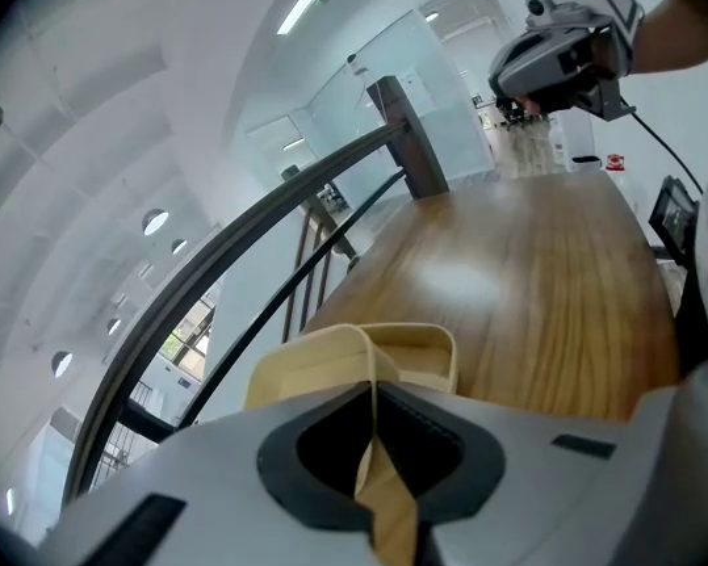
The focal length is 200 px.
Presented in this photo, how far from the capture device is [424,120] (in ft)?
7.583

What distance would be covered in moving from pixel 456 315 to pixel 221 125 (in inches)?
117.41

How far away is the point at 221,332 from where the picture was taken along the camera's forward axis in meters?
1.781

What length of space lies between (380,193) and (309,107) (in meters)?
3.899

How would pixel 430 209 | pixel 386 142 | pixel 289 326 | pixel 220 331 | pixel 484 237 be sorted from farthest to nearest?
pixel 289 326
pixel 220 331
pixel 386 142
pixel 430 209
pixel 484 237

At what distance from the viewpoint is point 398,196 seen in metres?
3.605

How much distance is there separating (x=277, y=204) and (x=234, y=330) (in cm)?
180.3

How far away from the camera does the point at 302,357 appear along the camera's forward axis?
0.559ft

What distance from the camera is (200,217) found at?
434.8 cm

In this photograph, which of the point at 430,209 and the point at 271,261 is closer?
the point at 430,209

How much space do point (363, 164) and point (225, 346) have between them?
3.445m

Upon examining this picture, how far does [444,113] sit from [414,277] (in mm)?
3122

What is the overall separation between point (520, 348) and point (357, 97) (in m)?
3.867

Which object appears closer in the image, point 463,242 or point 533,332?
point 533,332

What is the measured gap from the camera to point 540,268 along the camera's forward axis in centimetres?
19.9

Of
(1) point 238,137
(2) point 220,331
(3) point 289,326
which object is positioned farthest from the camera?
(1) point 238,137

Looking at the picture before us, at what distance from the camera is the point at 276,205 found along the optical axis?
1.704 feet

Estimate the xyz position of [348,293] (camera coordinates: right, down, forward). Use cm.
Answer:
(-1.2, 2.4, 45.5)

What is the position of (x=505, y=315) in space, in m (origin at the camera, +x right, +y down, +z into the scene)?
(0.177, 0.039, 0.195)

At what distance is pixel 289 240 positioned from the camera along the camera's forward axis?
84.43 inches

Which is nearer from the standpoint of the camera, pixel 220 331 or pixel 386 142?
pixel 386 142

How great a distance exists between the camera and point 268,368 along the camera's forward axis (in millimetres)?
182

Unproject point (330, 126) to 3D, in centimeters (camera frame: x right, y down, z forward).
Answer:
(-50.0, -296.3, 321.0)
